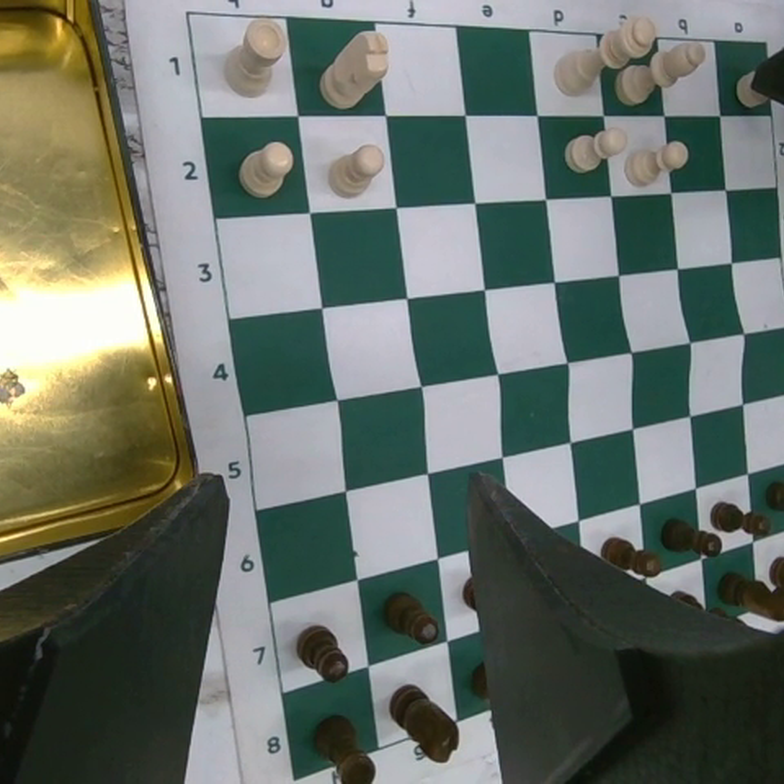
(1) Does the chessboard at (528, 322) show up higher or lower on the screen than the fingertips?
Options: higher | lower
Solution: higher
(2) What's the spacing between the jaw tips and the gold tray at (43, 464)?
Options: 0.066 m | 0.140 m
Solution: 0.140 m
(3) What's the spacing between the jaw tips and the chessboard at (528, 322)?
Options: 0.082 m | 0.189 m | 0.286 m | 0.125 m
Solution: 0.189 m
